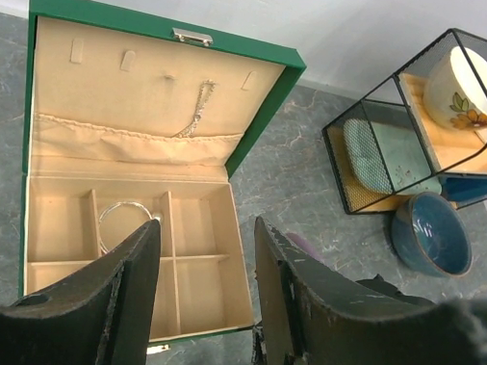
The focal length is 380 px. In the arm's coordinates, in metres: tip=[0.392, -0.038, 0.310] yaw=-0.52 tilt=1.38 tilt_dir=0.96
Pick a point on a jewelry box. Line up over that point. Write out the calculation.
Jewelry box: at (148, 107)
Going straight down, the gripper lands at: (91, 319)
Offset right in the image ≈ 0.008 m
Offset up in the image ≈ 0.175 m
Image right, in the arm's axes = (cos(yaw), sin(yaw)) = (cos(-0.52), sin(-0.52)) = (0.868, -0.497)
Image up, in the arm's axes = (-sin(yaw), cos(yaw)) = (0.497, 0.868)
Move = offset right × image right + offset up × image up = 0.008 × (0.868, -0.497) + 0.175 × (0.497, 0.868) = (0.094, 0.148) m
Target = tip + move = (0.392, -0.038) + (0.094, 0.148) = (0.486, 0.110) m
Distance to move = √(0.094² + 0.148²) = 0.175 m
Lined up already (within 0.02 m)? 0.175 ≥ 0.02, so no
